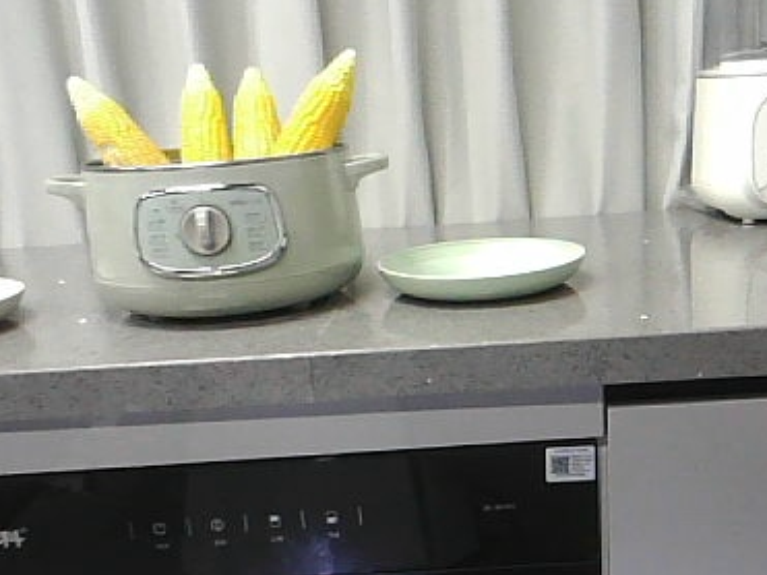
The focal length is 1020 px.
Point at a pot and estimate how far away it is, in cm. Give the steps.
Position in the image: (193, 240)
Opposite edges: (216, 164), (226, 312)
Size in the image = √((226 − 216)² + (312 − 164)²) = 148 px
True size ≈ 12.3 cm
Depth = focal length × true size ÷ size in the image = 1020 × 12.3 ÷ 148 = 84.8 cm
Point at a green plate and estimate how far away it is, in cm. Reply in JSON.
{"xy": [482, 257], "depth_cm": 104.4}
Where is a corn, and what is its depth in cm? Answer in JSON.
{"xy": [123, 143], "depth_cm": 93.1}
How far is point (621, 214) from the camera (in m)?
1.380
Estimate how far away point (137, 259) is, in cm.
86.5
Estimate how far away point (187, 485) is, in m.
0.839
